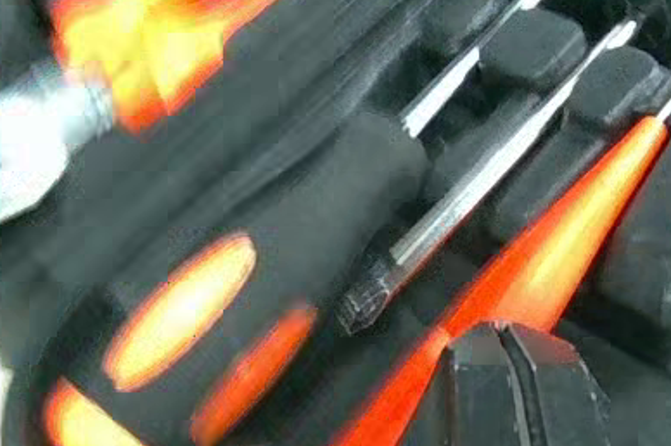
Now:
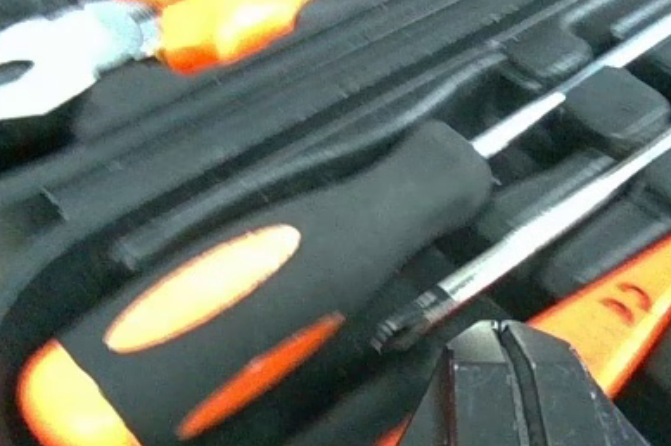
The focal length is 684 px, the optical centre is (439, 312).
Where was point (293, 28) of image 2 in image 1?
[222, 60]
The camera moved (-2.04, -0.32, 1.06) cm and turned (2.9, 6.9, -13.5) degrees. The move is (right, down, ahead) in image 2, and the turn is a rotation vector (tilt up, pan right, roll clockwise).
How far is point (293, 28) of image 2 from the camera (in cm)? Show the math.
In image 1: (222, 60)
Lens distortion: small
Corrected for the turn = (222, 60) rotated by (-2.9, -6.9, 13.5) degrees = (197, 35)
Shift in x = 197 − 293 = -96 px
Pixels from centre = 197 − 439 = -242 px
Depth = (focal length × move right − pixels from centre × move ahead) / shift = (684 × (-2.04) − (-242) × 1.06) / (-96) = (-1395.36 − (-256.52)) / (-96) = -1138.84 / (-96) = 11.9 cm
